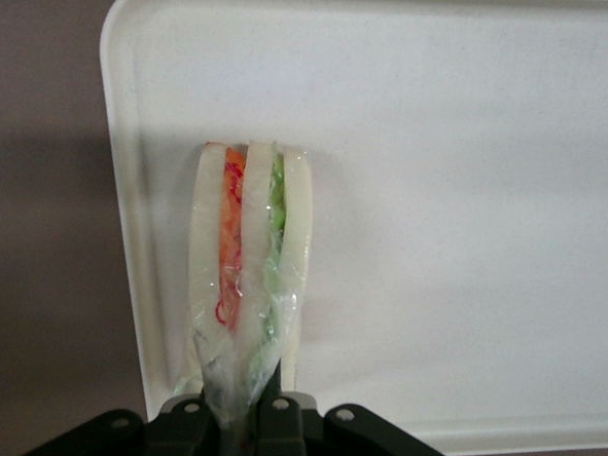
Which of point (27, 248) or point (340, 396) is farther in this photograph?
point (340, 396)

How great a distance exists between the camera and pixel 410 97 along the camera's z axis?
20.1cm

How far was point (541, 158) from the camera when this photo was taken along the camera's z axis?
21.5 centimetres

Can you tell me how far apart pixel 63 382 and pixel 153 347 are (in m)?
0.06

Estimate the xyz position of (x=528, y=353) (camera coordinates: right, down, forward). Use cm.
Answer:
(14.2, 8.0, 25.0)

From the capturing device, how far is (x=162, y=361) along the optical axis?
23.0 cm

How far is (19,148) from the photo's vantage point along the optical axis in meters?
0.20

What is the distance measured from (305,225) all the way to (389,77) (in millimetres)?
96

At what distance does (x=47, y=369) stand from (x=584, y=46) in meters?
0.34

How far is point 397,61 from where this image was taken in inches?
7.70

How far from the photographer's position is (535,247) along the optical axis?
0.753ft

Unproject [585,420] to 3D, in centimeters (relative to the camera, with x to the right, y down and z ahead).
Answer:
(19.3, 13.2, 26.9)

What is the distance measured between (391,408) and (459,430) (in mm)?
53

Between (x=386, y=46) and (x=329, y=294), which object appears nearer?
(x=386, y=46)

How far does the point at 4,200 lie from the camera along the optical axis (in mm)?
202

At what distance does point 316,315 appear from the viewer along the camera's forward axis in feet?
0.76

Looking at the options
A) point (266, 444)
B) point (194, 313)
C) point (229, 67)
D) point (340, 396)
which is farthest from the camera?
point (340, 396)

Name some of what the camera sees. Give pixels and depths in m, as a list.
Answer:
- sandwich (246, 266): 0.137 m
